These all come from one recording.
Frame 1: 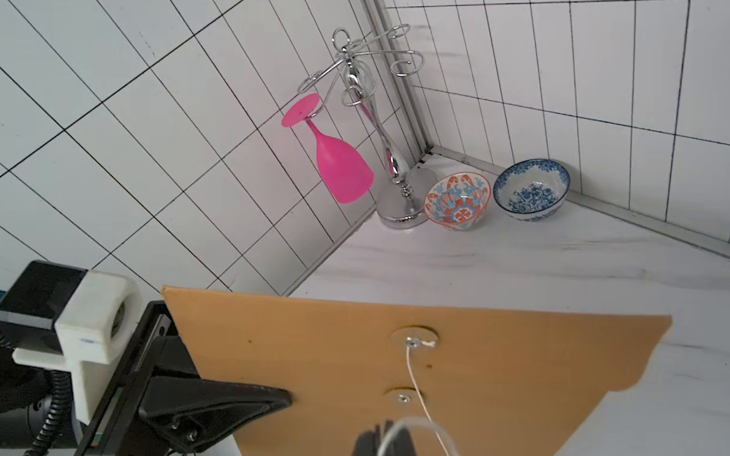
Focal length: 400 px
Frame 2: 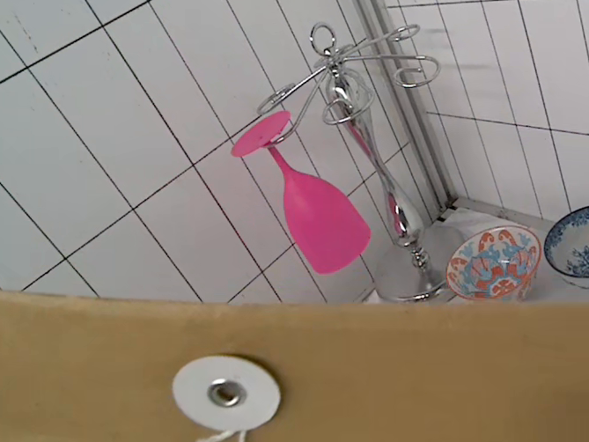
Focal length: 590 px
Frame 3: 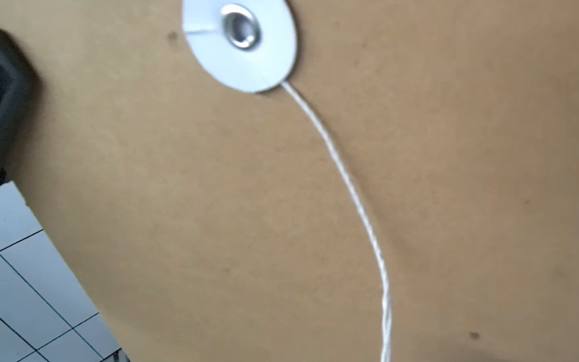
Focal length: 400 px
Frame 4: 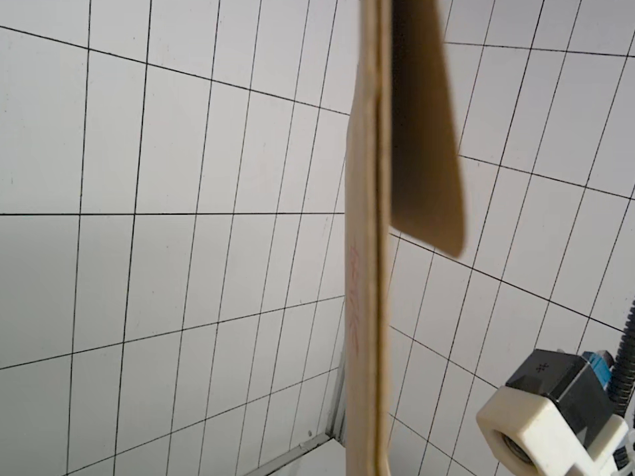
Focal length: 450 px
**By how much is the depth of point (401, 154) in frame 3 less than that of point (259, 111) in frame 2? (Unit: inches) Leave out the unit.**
27.9

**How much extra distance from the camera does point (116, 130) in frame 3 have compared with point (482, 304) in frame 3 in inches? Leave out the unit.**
1.1

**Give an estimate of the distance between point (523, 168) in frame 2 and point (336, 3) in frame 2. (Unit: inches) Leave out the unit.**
13.1

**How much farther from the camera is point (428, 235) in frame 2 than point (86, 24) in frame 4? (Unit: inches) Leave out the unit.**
16.4

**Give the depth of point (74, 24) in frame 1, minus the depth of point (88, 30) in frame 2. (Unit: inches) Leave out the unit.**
-5.8

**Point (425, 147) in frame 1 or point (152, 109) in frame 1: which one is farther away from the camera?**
point (425, 147) in frame 1

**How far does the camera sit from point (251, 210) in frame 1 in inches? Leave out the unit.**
30.9

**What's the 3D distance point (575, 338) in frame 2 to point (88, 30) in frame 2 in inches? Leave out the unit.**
26.2

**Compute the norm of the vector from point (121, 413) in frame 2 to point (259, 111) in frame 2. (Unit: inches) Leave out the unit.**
25.7

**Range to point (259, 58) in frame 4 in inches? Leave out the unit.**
23.6

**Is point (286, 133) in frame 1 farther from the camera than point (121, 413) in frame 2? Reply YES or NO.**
YES

